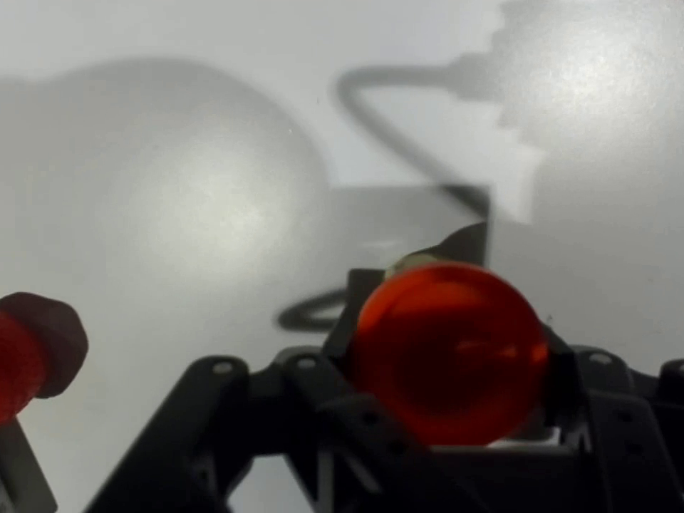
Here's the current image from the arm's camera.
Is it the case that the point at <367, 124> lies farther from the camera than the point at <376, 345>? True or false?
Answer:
True.
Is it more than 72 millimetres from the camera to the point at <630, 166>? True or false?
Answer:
True.
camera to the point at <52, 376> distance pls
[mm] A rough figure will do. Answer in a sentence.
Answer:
The depth is 218 millimetres.
